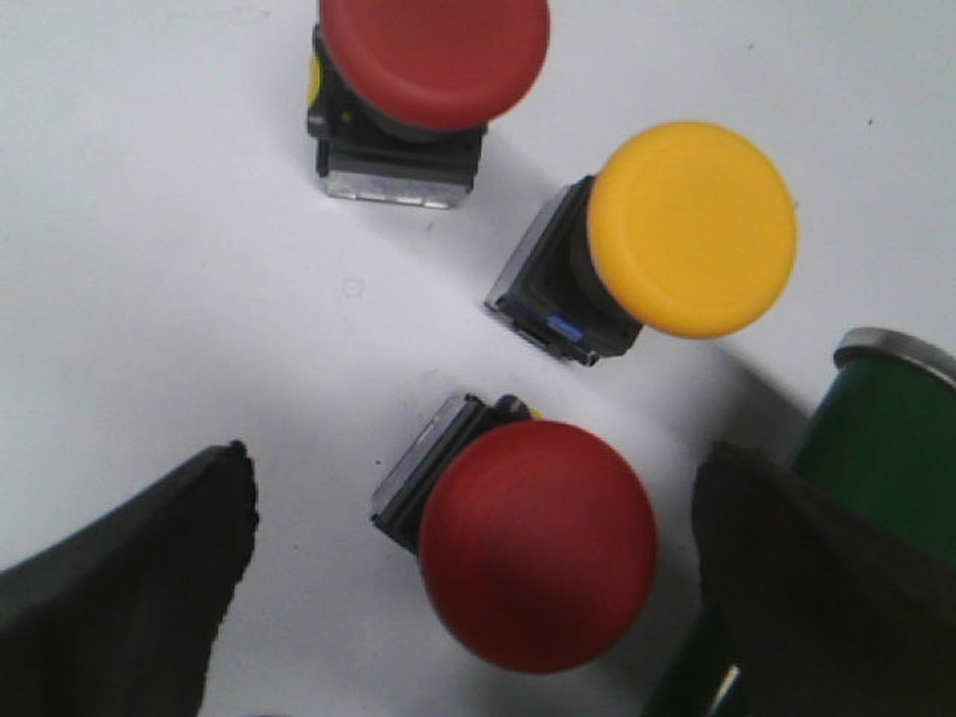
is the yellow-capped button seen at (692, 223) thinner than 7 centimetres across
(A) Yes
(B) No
(A)
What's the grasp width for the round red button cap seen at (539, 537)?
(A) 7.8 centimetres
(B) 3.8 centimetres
(B)
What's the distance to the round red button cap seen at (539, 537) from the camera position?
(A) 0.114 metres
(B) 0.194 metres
(A)
